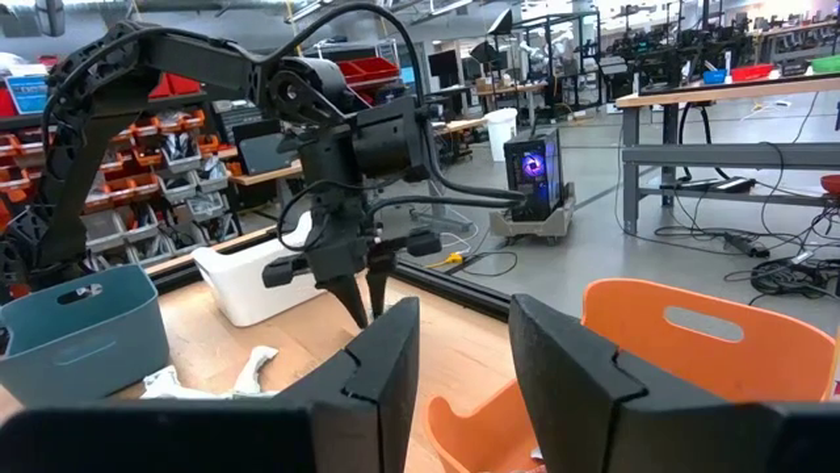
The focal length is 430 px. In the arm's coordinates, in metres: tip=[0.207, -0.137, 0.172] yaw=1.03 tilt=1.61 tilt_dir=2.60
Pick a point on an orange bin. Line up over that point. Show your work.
Orange bin: at (771, 367)
Spot straight below the gripper: below the picture
Offset right in the picture ≈ 0.173 m
Offset up in the picture ≈ 0.112 m
Picture right, in the arm's axes = (cos(yaw), sin(yaw)) = (cos(1.03), sin(1.03)) = (0.515, 0.857)
Picture up, in the arm's axes = (-sin(yaw), cos(yaw)) = (-0.857, 0.515)
Move = offset right × picture right + offset up × picture up = 0.173 × (0.515, 0.857) + 0.112 × (-0.857, 0.515) = (-0.007, 0.206) m
New position = tip + move = (0.207, -0.137) + (-0.007, 0.206) = (0.200, 0.069) m
Length of the move = √((-0.007)² + 0.206²) = 0.206 m
Lined up before moving (within 0.02 m)? 0.206 ≥ 0.02, so no
